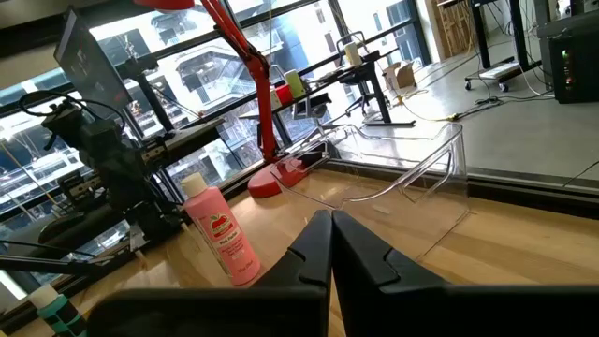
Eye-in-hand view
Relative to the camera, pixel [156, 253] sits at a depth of 64.3cm.
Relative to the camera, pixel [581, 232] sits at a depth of 27.8cm.
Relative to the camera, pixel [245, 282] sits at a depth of 41.9cm.
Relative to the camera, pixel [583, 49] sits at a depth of 204.8cm.
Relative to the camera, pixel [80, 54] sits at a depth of 107.3cm.
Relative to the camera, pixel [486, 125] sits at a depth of 244.8cm.
